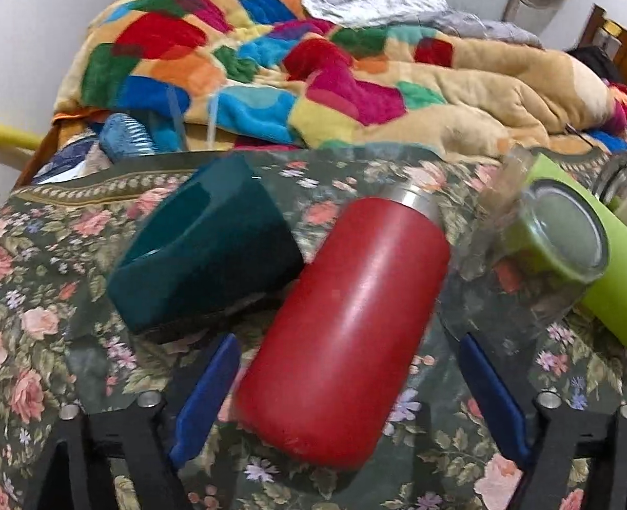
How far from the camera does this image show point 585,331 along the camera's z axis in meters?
0.16

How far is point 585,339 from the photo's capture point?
0.16m

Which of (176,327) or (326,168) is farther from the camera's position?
(326,168)

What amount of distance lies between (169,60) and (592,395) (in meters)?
0.63

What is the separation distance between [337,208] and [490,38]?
2.128 feet

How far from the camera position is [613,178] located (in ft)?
0.56

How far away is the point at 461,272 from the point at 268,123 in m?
0.34

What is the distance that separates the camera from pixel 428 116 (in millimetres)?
387

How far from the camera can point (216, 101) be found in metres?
0.39

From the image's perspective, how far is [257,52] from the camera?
1.756 ft

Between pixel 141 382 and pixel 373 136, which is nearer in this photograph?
pixel 141 382

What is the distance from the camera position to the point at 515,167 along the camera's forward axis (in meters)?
0.16

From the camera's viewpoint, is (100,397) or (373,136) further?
(373,136)

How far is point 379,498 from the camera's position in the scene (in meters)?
0.12

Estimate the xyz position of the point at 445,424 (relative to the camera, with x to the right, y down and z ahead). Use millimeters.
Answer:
(66, 89, 137)

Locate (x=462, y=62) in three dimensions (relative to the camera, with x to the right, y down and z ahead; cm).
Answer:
(29.2, -39.6, 50.5)

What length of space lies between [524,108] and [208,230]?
0.59 metres
